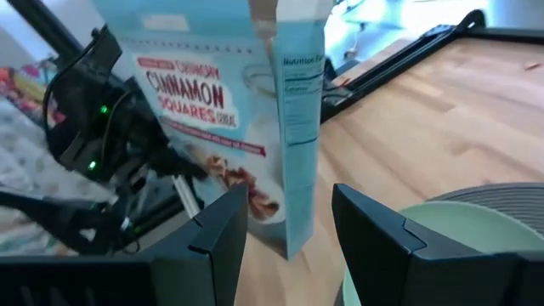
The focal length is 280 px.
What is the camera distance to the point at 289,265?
1.391 ft

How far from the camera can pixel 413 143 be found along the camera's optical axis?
0.48m

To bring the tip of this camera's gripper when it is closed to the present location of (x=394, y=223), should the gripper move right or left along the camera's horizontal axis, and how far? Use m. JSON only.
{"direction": "right", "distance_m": 0.023}

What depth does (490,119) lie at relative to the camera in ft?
1.43

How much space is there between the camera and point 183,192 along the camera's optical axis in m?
0.65

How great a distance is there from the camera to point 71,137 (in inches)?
15.98

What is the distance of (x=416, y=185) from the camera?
414mm

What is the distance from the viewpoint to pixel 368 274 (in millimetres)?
80

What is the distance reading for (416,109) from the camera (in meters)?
0.54

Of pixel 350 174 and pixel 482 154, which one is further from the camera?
pixel 350 174

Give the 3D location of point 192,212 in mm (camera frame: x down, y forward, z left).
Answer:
(131, 633, 175)

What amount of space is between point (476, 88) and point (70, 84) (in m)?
0.66

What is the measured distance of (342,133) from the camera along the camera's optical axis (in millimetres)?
609

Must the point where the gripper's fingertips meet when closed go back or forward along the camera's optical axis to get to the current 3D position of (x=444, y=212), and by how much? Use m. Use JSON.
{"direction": "forward", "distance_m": 0.228}

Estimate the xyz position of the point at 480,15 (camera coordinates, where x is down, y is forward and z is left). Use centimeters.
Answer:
(-32.0, 64.2, -48.5)

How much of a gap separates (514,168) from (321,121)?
1.294 ft

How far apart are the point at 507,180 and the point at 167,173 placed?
465 mm

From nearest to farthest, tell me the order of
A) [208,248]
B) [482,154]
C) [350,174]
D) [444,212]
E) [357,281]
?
[208,248] → [357,281] → [444,212] → [482,154] → [350,174]

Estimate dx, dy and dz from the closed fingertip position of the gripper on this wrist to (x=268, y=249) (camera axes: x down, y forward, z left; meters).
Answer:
(0.140, 0.363, 0.014)

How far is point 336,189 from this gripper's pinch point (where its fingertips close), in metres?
0.02

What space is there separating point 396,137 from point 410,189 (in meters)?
0.13

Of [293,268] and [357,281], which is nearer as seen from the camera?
[357,281]

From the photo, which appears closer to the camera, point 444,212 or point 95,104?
point 444,212

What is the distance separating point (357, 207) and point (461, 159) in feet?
1.34

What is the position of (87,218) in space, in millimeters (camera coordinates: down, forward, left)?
(163, 710, 466)

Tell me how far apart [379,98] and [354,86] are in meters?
0.09

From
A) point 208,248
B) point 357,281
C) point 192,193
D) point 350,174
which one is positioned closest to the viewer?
point 208,248
